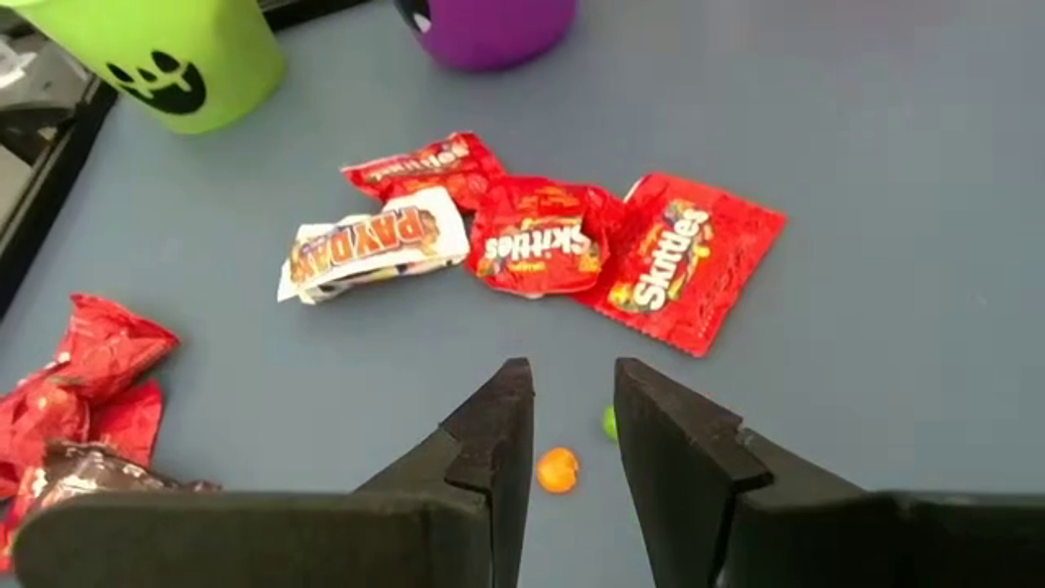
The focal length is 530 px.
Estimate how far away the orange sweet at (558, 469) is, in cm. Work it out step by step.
Real size ~ 1.6 cm
Opposite edges: (558, 448), (558, 492)
Apparent size = 492 - 448 = 44 px
Depth = focal length * real size / apparent size = 530 * 1.6 / 44 = 19.3 cm
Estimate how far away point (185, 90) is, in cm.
36.8
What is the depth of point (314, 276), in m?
0.255
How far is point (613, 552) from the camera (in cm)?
18.6
